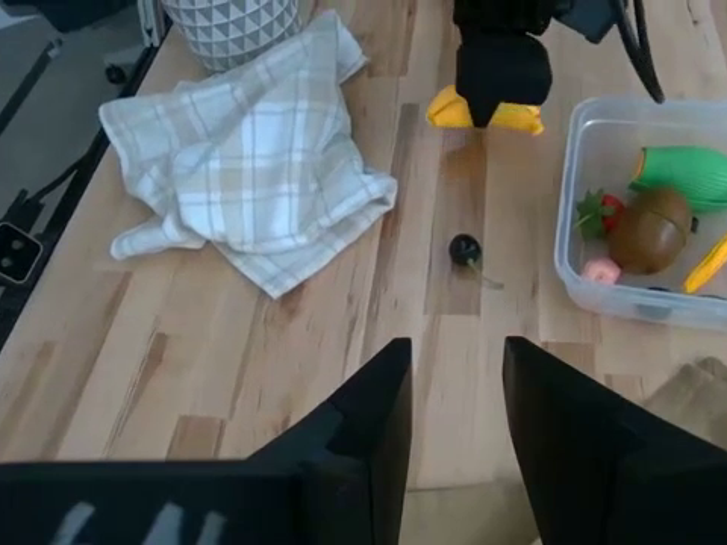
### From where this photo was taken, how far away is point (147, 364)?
16.2 in.

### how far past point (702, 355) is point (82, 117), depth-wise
63.9 in.

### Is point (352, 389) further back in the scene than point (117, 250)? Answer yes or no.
No.

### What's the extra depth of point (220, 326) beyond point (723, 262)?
3.2 in.

